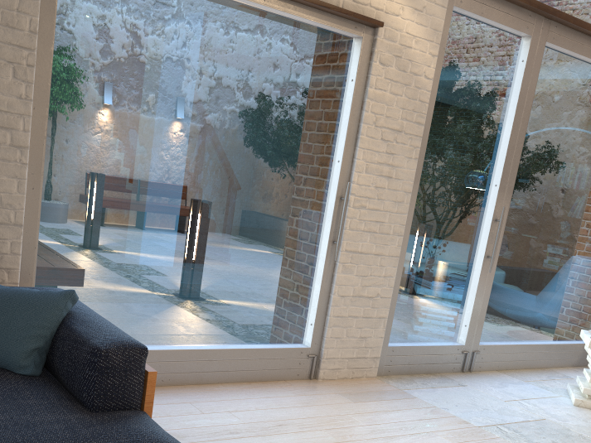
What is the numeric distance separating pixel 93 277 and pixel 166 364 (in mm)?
679

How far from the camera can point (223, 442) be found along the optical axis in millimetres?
3447

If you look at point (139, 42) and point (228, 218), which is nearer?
point (139, 42)

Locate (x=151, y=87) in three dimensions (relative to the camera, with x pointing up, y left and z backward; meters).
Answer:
(0.70, 0.76, -3.98)

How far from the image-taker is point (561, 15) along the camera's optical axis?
18.2 feet

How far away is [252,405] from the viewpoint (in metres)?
4.08

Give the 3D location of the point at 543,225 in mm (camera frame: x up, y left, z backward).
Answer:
(-42, -2059, -6091)

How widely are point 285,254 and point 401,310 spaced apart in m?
1.17

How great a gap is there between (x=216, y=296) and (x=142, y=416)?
1.84m

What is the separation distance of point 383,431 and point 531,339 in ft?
9.16

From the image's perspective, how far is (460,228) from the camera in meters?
5.52

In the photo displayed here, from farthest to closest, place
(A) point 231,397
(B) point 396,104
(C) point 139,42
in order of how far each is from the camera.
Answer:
(B) point 396,104 → (A) point 231,397 → (C) point 139,42

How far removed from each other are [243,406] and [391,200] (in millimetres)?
1765

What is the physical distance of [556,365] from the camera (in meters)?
6.45

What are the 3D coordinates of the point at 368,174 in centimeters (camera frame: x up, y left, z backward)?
(30, -47, -480)

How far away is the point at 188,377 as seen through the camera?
4269 millimetres

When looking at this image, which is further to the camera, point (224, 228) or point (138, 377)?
point (224, 228)

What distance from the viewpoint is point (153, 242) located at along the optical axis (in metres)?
4.10

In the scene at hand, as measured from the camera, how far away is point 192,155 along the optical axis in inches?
164

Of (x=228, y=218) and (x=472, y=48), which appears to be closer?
(x=228, y=218)

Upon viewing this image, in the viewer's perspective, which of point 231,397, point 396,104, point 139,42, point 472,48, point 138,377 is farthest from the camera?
point 472,48

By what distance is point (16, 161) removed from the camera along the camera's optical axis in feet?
11.6

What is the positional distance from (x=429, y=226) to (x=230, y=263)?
1.67m
